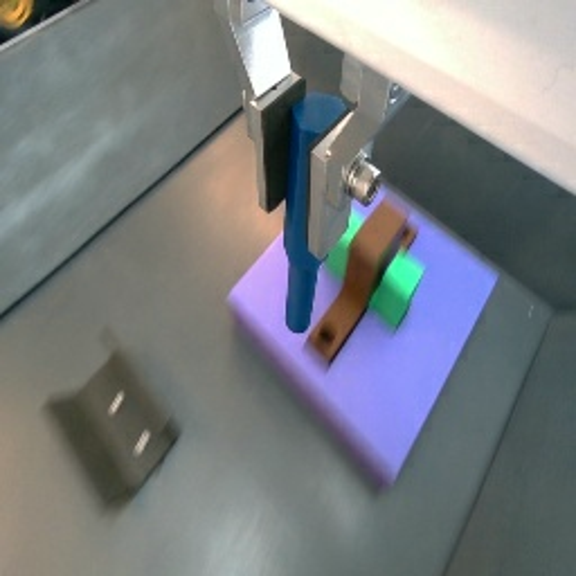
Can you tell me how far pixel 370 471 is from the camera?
14.47 inches

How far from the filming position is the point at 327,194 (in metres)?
0.121

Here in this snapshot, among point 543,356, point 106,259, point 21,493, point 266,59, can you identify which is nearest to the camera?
point 266,59

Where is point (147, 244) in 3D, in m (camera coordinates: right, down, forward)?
(-0.196, -0.048, 0.511)

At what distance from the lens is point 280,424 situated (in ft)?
1.325

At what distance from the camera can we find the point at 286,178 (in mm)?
145

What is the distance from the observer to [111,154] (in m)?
0.523

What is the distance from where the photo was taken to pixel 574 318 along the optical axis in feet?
1.415

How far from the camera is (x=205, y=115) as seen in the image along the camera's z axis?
1.967ft

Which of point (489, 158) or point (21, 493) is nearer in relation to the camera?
point (21, 493)

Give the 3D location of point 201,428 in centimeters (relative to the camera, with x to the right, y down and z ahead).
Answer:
(-9.2, 12.1, 40.2)

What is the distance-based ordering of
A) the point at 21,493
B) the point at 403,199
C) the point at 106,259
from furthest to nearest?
the point at 403,199 → the point at 106,259 → the point at 21,493

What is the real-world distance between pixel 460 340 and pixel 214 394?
0.283m

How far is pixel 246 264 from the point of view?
49.4 cm

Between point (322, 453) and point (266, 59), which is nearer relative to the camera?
point (266, 59)

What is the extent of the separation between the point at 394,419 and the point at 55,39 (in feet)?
1.867

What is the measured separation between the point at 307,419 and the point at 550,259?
13.53 inches

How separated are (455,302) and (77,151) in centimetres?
52.9

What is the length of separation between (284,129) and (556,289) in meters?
0.476

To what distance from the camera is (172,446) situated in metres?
0.394

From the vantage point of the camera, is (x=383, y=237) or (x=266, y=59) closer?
(x=266, y=59)

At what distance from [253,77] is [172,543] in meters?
0.358

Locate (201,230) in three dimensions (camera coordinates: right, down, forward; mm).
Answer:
(-119, -63, 520)
